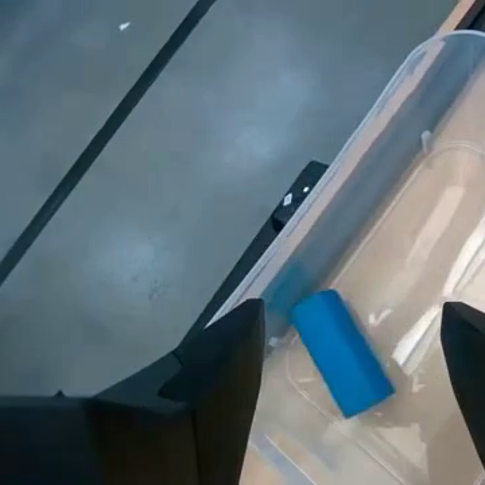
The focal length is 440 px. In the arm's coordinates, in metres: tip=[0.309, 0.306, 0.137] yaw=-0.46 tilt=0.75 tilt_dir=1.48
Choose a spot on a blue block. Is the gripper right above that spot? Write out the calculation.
Blue block: pixel (341, 353)
Going straight down, the gripper lands at: (405, 365)
Gap right in the picture ≈ -0.028 m
Gap up in the picture ≈ 0.004 m
Picture right, in the arm's axes = (cos(yaw), sin(yaw)) = (cos(-0.46), sin(-0.46)) = (0.896, -0.444)
Picture up, in the arm's axes = (-sin(yaw), cos(yaw)) = (0.444, 0.896)
Move = gap right * picture right + gap up * picture up = -0.028 * (0.896, -0.444) + 0.004 * (0.444, 0.896) = (-0.023, 0.016) m
New position = tip + move = (0.309, 0.306) + (-0.023, 0.016) = (0.286, 0.322) m
Distance to move = sqrt((-0.023)^2 + 0.016^2) = 0.028 m
Lined up (within 0.02 m)? 0.028 >= 0.02, so no
